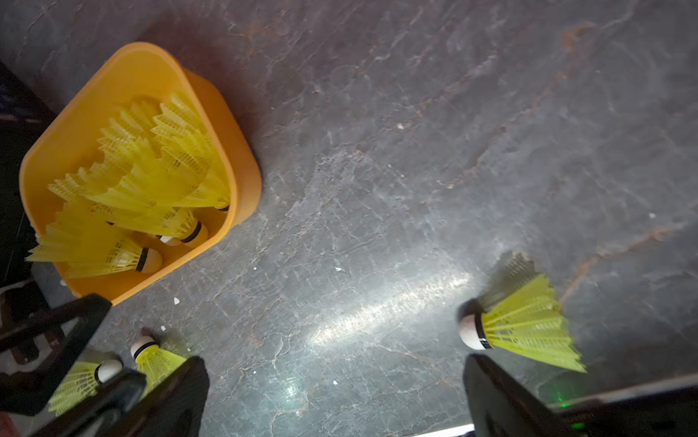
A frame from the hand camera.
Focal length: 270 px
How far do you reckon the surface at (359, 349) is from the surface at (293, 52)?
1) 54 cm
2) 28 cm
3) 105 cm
2
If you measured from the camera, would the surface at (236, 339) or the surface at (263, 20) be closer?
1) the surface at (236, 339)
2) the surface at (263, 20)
2
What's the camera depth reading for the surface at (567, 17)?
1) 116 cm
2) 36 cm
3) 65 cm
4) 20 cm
4
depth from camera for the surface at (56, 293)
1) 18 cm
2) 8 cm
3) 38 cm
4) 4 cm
3
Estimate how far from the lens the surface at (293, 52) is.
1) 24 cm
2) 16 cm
1
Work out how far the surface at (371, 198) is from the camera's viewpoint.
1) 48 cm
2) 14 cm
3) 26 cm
3
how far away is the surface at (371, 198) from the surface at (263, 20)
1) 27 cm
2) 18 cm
2
